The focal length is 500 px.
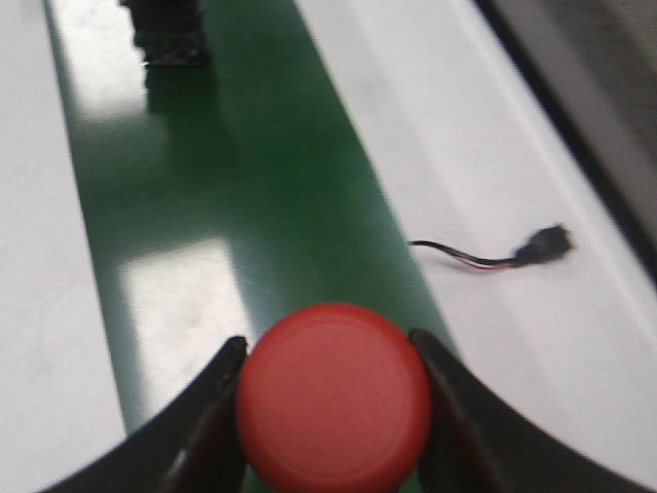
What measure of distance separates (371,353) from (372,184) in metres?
0.176

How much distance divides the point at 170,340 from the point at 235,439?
13.5cm

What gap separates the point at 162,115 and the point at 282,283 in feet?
0.371

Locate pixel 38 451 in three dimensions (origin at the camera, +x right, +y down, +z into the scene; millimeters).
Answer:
(-143, 108, 254)

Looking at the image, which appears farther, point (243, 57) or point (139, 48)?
point (243, 57)

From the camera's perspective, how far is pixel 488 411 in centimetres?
7.9

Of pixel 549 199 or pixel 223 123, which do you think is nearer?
pixel 223 123

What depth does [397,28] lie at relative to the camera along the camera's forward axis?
0.419 meters

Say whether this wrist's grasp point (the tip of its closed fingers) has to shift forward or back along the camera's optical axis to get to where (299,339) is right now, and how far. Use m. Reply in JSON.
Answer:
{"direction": "back", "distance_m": 0.021}

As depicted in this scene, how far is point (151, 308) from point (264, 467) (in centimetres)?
15.3

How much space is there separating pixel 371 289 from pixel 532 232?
163 mm

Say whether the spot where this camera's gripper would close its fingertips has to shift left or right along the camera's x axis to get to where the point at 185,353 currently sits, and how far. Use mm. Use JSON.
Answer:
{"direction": "left", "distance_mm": 62}

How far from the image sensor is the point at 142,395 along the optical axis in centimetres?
20.6

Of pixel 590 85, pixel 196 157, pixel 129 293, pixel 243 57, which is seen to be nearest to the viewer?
pixel 129 293

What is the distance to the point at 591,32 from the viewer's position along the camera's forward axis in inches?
12.92

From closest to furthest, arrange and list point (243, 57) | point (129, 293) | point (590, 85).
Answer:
point (129, 293), point (243, 57), point (590, 85)

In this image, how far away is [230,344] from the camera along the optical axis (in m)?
0.107

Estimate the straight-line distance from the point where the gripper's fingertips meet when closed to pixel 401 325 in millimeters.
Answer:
118

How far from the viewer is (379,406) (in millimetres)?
87

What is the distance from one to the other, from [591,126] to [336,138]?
0.205m

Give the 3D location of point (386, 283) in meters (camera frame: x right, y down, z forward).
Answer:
(0.029, 0.023, 0.238)

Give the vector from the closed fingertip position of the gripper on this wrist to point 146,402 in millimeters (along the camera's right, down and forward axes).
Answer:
(-75, 35, 88)

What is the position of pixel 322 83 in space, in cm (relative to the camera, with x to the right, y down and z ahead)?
(-0.1, -8.6, 28.8)

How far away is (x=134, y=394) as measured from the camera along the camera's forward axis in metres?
0.206

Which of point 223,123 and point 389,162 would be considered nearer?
point 223,123

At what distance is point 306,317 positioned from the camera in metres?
0.099

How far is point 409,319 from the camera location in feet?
0.760
